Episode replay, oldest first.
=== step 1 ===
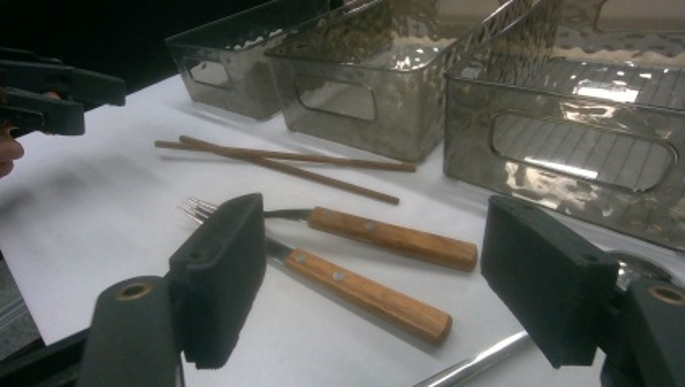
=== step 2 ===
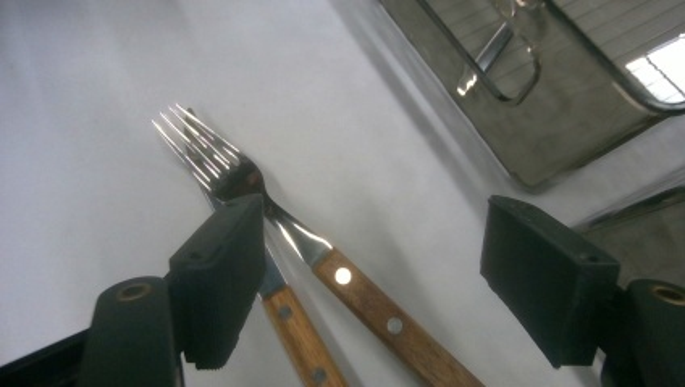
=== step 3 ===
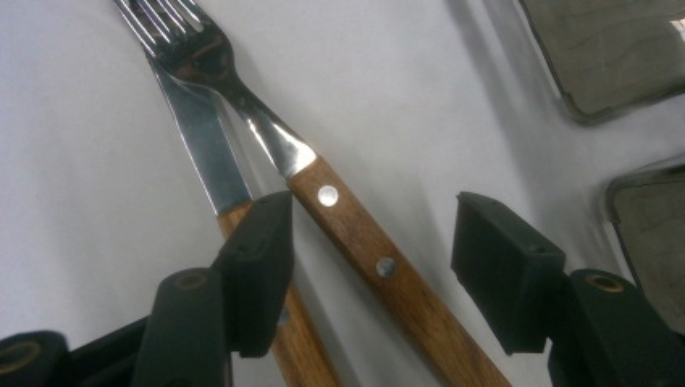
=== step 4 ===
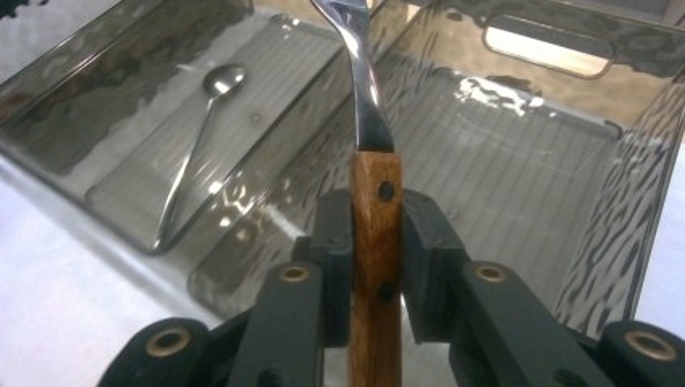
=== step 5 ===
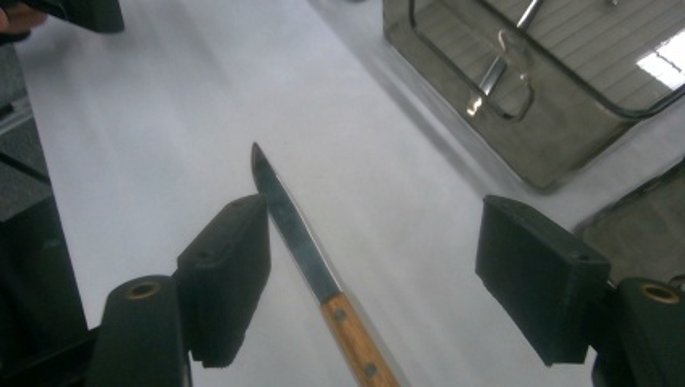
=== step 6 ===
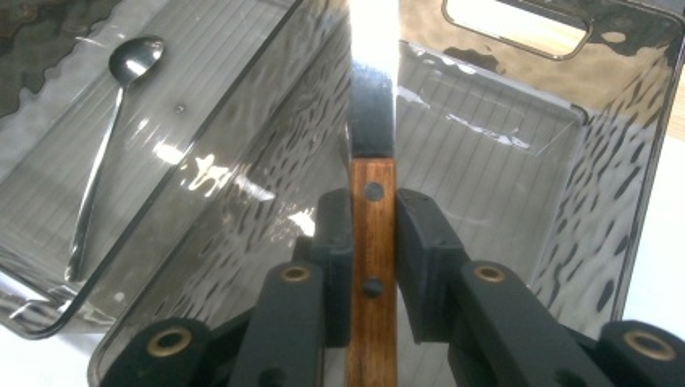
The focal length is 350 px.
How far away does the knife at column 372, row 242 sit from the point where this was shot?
Depth: 8.6 centimetres.
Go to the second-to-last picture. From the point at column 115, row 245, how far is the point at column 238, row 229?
They're about 16.9 centimetres apart.
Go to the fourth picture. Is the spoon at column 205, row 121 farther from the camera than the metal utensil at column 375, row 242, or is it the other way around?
the spoon
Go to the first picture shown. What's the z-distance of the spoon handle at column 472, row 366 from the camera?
15.4 centimetres, roughly.
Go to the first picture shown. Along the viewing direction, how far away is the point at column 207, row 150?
I'd say 34.2 centimetres.
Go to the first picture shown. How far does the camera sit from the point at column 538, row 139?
20.2 centimetres or so.
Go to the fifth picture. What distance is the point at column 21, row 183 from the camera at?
The point at column 21, row 183 sits about 86.1 centimetres away.
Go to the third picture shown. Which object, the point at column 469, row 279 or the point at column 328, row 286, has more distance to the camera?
I think the point at column 328, row 286.
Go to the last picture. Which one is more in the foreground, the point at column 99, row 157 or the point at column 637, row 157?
Pretty sure it's the point at column 637, row 157.
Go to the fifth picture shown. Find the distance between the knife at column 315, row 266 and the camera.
Estimated at 18.4 centimetres.
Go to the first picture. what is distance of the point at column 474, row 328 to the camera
Maybe 16.9 centimetres.
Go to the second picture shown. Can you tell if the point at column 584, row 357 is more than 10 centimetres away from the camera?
no
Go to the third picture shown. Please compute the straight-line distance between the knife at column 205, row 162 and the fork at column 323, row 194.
Looks like 4.7 centimetres.
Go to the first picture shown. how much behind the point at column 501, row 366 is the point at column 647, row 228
It's 3.1 centimetres farther away.
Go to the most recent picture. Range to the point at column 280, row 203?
Roughly 21.2 centimetres from the viewpoint.
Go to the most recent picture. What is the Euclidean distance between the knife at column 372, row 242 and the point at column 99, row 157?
Approximately 22.5 centimetres.
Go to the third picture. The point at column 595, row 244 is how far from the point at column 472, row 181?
About 4.9 centimetres.
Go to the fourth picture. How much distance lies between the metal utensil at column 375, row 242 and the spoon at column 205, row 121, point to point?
It's about 25.7 centimetres.
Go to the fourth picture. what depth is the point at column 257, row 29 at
Depth: 35.7 centimetres.
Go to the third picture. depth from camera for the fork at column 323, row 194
Around 10.1 centimetres.
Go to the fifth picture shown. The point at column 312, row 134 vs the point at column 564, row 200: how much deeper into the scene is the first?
Roughly 3.3 centimetres farther from the camera.
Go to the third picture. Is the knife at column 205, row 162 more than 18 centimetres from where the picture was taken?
no
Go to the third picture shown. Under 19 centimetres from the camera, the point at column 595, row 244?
yes
